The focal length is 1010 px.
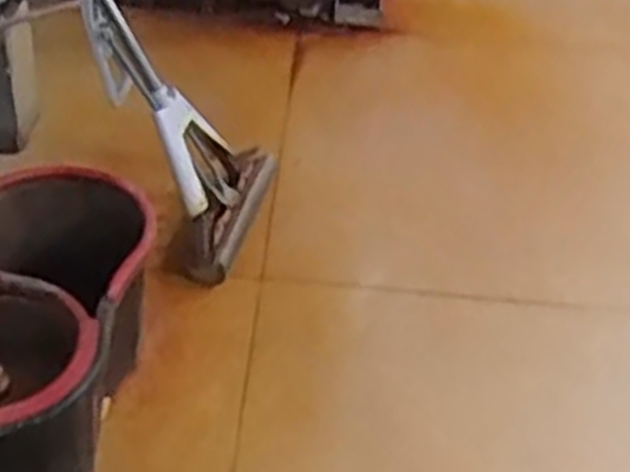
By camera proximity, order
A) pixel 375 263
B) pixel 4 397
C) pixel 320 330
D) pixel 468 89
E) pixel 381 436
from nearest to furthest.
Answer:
pixel 4 397
pixel 381 436
pixel 320 330
pixel 375 263
pixel 468 89

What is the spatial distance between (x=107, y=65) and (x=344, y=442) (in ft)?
1.943

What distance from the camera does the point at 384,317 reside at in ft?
4.660

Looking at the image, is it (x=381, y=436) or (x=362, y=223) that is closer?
(x=381, y=436)

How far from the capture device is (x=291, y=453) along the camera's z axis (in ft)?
3.981

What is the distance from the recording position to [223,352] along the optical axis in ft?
4.312

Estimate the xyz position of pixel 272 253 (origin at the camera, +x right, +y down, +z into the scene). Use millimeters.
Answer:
(-63, 26, 1480)

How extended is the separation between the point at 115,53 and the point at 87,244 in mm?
263

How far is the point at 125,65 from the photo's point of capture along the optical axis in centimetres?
137.1

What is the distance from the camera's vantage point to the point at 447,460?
1.251 m

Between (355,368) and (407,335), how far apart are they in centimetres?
9.9

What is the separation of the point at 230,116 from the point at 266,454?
612 mm

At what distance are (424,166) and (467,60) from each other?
45.6 cm

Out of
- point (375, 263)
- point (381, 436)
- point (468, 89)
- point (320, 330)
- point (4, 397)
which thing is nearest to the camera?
point (4, 397)

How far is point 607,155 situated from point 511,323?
585 millimetres

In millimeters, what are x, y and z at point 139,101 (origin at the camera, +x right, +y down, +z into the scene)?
(-276, -211, 1573)

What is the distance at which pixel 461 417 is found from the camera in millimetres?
1303

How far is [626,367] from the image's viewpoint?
1.435 metres

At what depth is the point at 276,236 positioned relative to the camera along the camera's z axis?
4.950 ft

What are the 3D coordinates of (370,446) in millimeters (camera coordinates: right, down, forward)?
(67, 257, 1243)

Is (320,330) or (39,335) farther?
(320,330)

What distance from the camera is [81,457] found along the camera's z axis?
1.102m

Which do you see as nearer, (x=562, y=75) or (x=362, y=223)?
(x=362, y=223)
